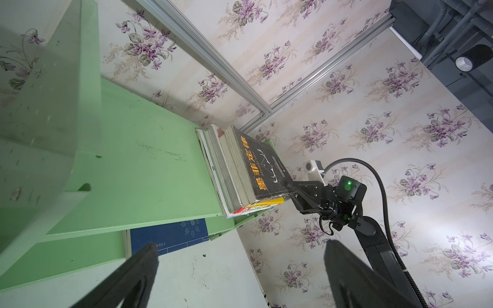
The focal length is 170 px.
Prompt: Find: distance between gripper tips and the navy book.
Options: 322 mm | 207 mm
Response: 322 mm

